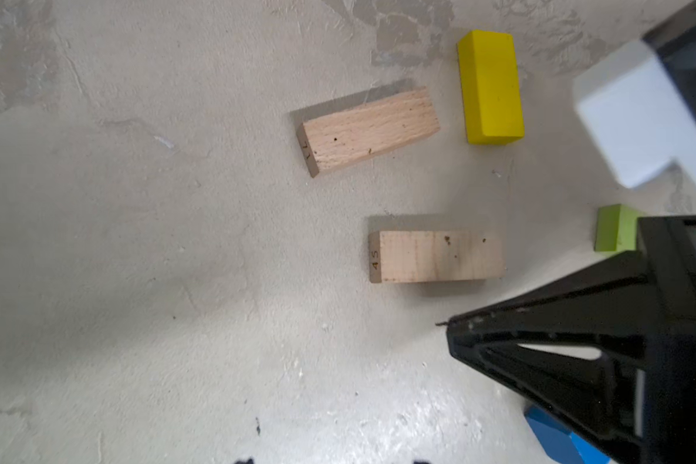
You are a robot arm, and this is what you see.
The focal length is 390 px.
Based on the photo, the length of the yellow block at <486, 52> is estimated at 0.06 metres.
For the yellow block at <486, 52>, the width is 0.03 metres.
